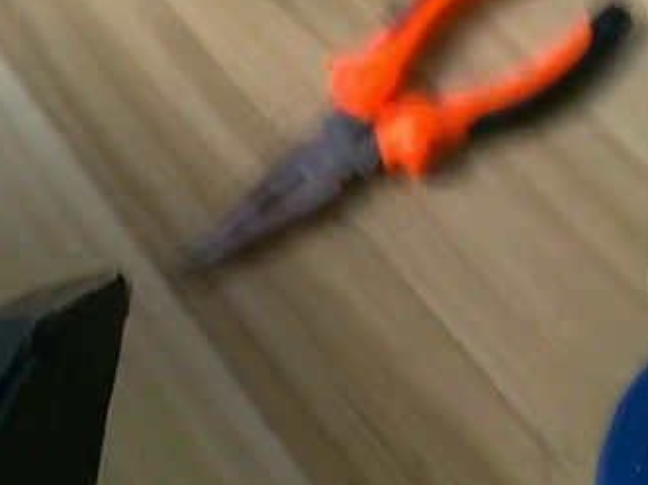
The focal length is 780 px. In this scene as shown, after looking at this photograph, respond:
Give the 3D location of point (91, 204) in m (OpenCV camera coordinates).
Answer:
(-0.072, -0.012, 0.237)

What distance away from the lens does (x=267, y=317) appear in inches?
8.63

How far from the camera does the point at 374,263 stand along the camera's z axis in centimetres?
21.9

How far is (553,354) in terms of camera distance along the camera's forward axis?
0.207 meters

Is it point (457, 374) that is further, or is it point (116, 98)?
point (116, 98)

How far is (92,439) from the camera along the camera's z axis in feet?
0.288

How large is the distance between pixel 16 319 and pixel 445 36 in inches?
7.53

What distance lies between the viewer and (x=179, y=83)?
0.806 feet

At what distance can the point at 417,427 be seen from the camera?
207 mm

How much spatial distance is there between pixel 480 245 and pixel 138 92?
0.118 m

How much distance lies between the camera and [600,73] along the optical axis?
22.7 cm

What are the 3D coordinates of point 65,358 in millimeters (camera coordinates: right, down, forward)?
(-26, 12, 79)

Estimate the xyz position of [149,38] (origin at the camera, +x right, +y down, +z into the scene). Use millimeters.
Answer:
(-57, -67, 252)

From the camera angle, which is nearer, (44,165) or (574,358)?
(574,358)

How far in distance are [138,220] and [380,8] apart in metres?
0.101

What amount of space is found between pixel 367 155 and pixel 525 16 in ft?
0.222

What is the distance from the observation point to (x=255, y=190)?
0.759ft

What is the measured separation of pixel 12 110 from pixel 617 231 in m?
0.191

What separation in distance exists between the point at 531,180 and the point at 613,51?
0.049 metres

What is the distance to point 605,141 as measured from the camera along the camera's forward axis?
0.723ft
